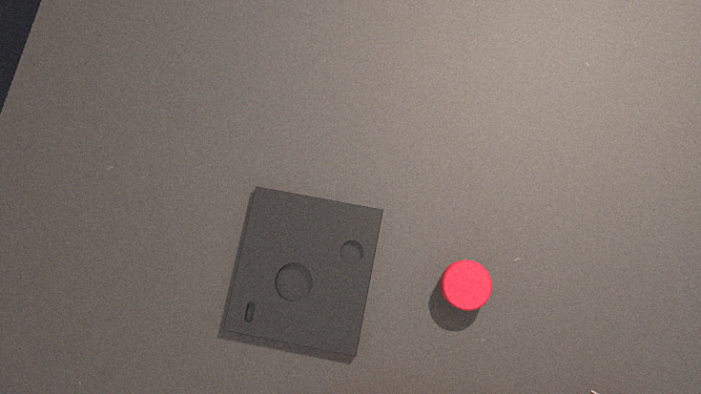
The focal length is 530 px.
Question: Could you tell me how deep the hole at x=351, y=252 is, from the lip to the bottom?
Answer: 0.6 cm

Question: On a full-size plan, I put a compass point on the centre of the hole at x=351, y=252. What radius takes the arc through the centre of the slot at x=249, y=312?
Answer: 10.6 cm

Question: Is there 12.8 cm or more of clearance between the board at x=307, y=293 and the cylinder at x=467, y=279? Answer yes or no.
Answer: no

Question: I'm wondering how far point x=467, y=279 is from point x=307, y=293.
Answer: 14.7 cm

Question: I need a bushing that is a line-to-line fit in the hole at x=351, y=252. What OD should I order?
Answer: 2.2 cm

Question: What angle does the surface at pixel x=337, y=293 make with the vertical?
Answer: 90°

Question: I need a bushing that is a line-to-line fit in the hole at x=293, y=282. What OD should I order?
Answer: 3.5 cm

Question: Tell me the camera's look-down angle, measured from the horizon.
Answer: 81°

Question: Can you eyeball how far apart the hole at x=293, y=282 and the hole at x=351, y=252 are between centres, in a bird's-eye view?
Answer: 5.9 cm

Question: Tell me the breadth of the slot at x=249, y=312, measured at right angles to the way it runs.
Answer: 0.8 cm

